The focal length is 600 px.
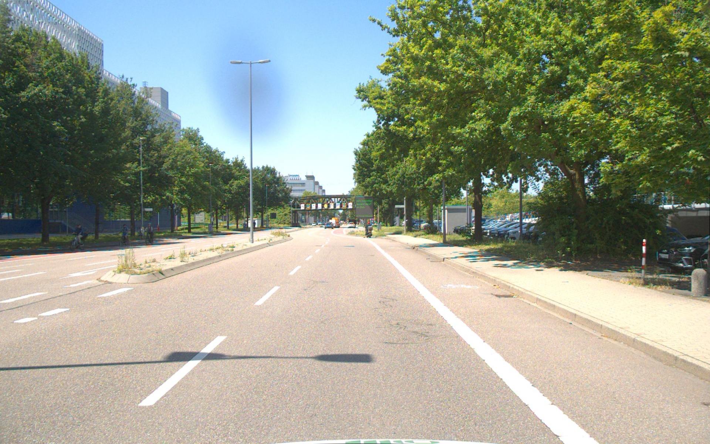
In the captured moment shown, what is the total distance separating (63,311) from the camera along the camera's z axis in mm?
9867

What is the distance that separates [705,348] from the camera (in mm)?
6931

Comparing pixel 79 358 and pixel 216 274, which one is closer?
pixel 79 358

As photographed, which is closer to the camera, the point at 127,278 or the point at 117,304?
the point at 117,304

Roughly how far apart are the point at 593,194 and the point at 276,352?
657 inches

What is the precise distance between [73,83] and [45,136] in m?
4.88

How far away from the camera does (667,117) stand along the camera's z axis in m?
13.3

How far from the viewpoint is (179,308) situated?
10397 mm

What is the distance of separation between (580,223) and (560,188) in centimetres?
201

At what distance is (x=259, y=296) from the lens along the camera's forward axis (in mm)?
11997

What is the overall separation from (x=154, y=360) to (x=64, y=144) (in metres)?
48.5

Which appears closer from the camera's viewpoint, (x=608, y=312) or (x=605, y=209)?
(x=608, y=312)

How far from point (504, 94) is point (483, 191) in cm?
1358

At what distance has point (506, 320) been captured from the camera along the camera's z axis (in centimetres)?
954

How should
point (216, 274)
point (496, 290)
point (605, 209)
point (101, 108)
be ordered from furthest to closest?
1. point (101, 108)
2. point (605, 209)
3. point (216, 274)
4. point (496, 290)

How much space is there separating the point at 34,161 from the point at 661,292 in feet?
132

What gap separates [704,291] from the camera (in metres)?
10.9

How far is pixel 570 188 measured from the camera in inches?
843

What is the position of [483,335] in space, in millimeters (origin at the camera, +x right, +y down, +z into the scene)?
(1692, 1538, 8229)

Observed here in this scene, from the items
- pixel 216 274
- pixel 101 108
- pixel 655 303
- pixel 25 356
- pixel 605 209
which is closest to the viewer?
pixel 25 356

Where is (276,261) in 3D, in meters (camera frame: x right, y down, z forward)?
(-3.10, 1.51, 21.96)

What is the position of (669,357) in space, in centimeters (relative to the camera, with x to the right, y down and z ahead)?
(358, 154, 692)

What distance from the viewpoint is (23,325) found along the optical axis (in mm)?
8590
